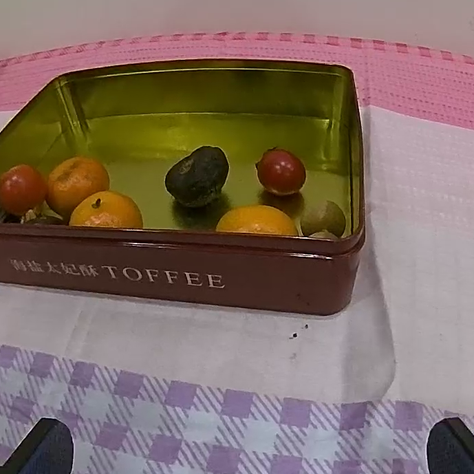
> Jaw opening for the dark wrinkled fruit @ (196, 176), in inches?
around 1.5 inches
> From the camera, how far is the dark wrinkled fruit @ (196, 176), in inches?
around 9.0 inches
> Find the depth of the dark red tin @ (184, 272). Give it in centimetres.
around 19.1 centimetres
